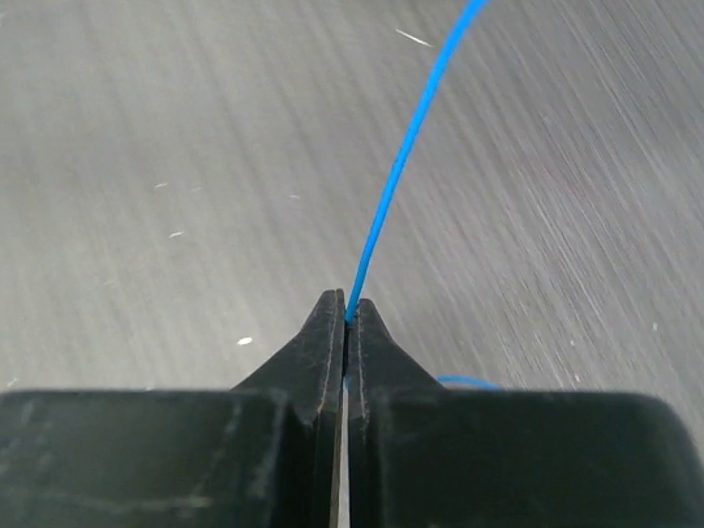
Prompt: How far is the spot at (587, 248) from where the picture was taken? In cm, please. No need to be exact. Leave out the unit.
Response: 33

Prompt: How far from the camera would you say the spot at (679, 368) is? In cm, please. No need to be exact. Leave out the unit.
Response: 32

Prompt: Depth estimate for the spot at (33, 292), please. In cm, please. No need to be exact. Leave out the unit.
Response: 31

Prompt: What is the depth value of the spot at (337, 68)? In cm, please. No need to be exact. Leave out the unit.
Response: 35

Prompt: distance from camera to the spot at (301, 138)? In cm, please. No need to be exact. Leave out the unit.
Response: 34

